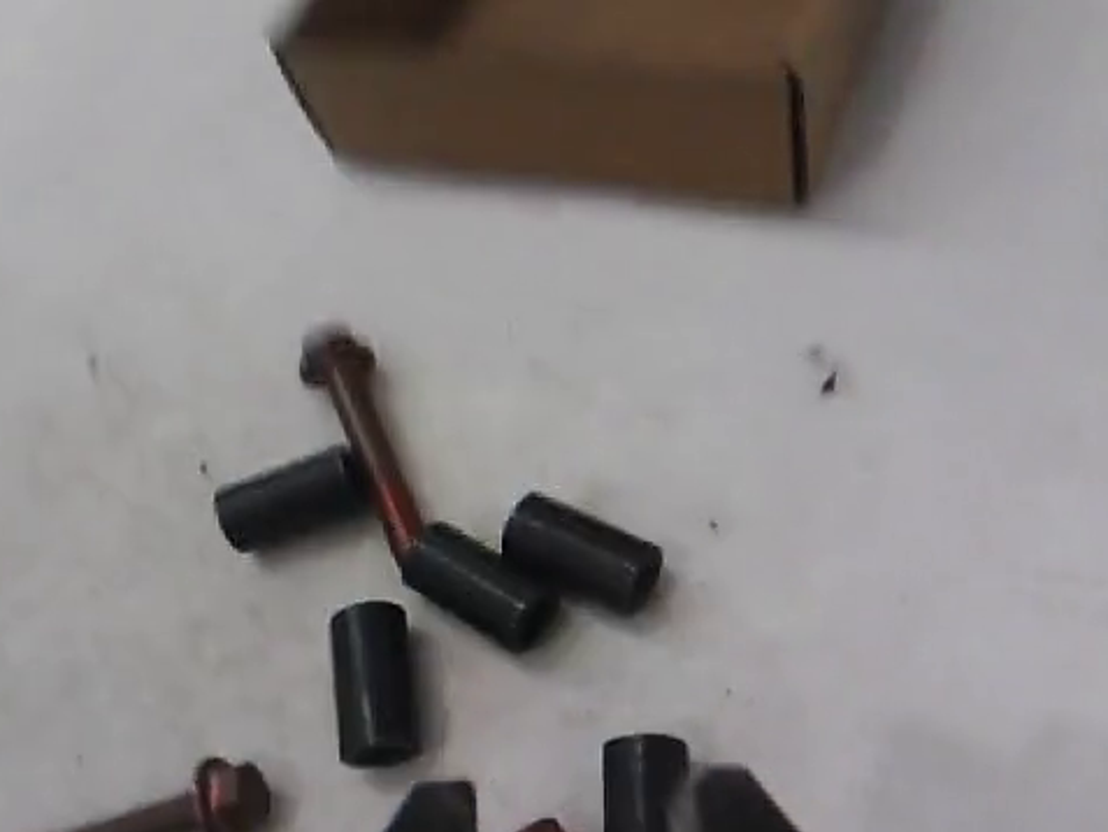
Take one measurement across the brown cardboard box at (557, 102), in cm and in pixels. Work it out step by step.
Physical size ≈ 10.7 cm
Edge pixels: (303, 102), (844, 102)
Size in the image = 844 - 303 = 541 px
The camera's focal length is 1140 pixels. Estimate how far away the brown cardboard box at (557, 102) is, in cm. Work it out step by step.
Depth = focal length * physical size / size in the image = 1140 * 10.7 / 541 = 22.5 cm
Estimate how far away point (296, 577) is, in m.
0.215
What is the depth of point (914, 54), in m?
0.225
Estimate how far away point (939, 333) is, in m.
0.211
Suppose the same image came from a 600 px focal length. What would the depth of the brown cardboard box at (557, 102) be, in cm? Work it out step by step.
Depth = focal length * physical size / size in the image = 600 * 10.7 / 541 = 11.9 cm
